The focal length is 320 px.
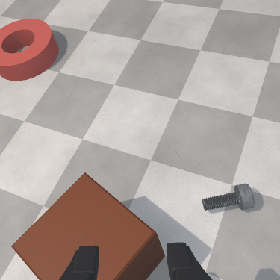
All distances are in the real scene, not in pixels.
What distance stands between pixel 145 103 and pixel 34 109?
0.095m

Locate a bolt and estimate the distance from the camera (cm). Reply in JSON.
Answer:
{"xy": [232, 199], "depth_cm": 19.0}

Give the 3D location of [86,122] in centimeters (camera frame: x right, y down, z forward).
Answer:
(-4.3, -1.4, 25.2)

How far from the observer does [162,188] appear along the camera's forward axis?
212mm

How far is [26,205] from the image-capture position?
0.221 meters

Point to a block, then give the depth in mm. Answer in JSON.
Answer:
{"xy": [90, 226], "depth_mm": 152}

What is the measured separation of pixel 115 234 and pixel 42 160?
113 mm

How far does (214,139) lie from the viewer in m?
0.226

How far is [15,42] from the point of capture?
0.307 meters

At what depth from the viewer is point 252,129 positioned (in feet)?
0.740

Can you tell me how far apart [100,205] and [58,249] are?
0.028 m

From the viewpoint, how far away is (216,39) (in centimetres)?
28.0

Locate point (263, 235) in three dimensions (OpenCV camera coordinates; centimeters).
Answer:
(7.2, 5.6, 18.7)

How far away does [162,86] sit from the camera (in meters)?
0.260

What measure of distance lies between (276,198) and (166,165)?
7.3 centimetres

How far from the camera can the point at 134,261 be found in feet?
0.474
